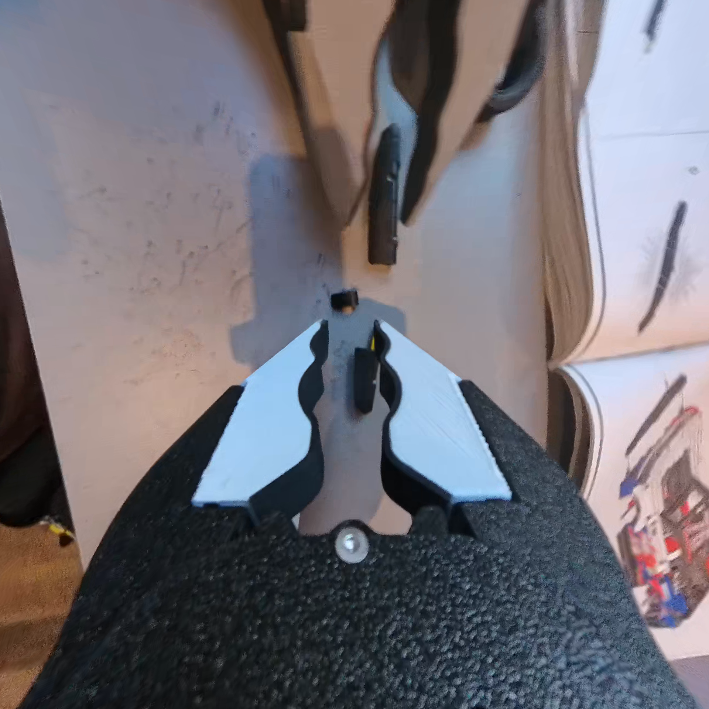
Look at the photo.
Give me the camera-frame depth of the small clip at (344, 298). Estimated at 16.3 cm.
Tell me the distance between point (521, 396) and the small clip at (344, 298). Approximately 13.2 cm.
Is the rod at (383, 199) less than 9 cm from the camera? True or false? false
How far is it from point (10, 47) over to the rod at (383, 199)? About 17.9 cm apart.
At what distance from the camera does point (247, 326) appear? Depth: 16.4 cm.
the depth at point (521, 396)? 19.4 cm from the camera.
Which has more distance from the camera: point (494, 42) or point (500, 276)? Point (500, 276) is further away.
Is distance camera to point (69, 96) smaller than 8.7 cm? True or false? false
